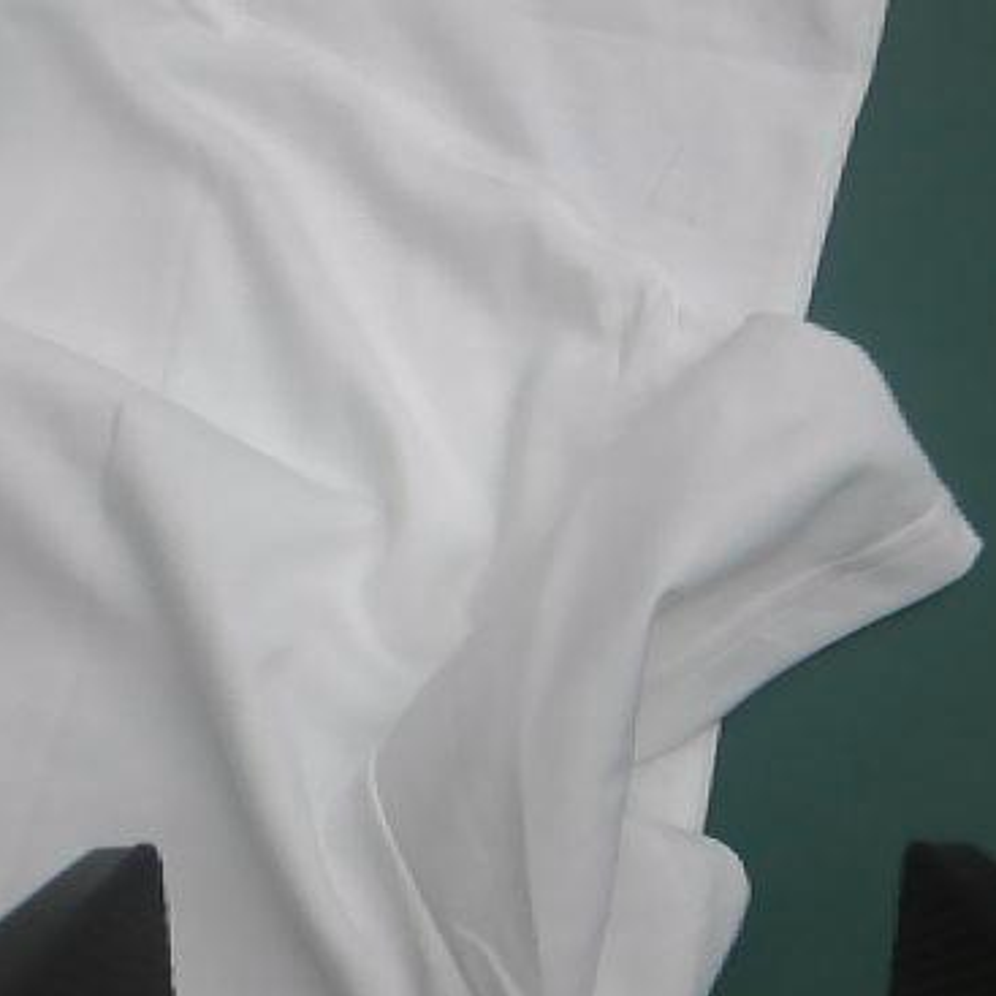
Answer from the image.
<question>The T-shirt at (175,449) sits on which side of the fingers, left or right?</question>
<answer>left</answer>
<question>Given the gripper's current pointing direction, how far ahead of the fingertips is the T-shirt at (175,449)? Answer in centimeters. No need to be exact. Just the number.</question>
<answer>20</answer>
